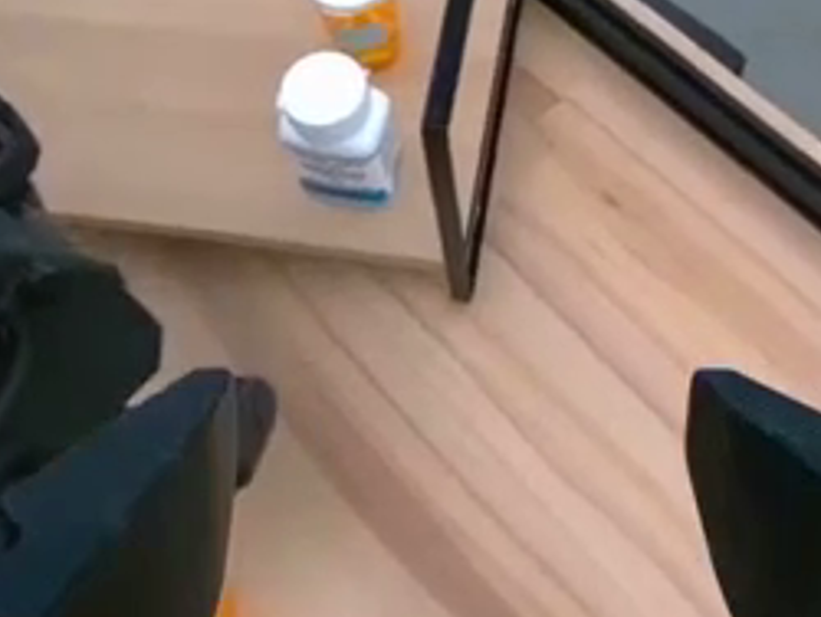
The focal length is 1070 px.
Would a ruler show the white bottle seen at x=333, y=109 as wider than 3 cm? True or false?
True.

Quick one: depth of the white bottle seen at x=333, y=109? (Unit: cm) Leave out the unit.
47.9

